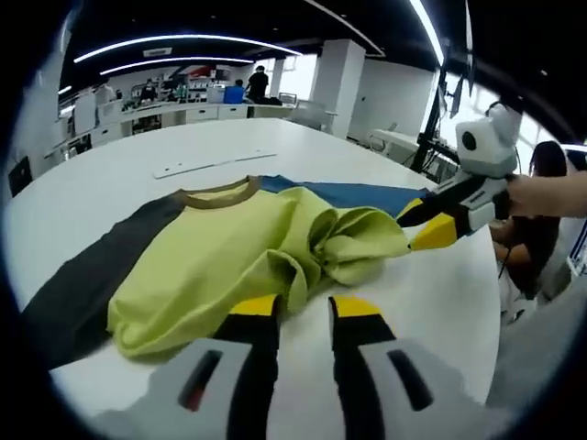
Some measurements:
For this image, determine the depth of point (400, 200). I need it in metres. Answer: 0.362 m
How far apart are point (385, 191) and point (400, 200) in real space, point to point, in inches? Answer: 1.6 in
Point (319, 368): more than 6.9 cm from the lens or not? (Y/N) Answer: Y
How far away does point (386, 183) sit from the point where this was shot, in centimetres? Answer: 42.8 cm
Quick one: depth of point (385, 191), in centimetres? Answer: 38.7 cm
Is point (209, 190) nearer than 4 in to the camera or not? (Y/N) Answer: N
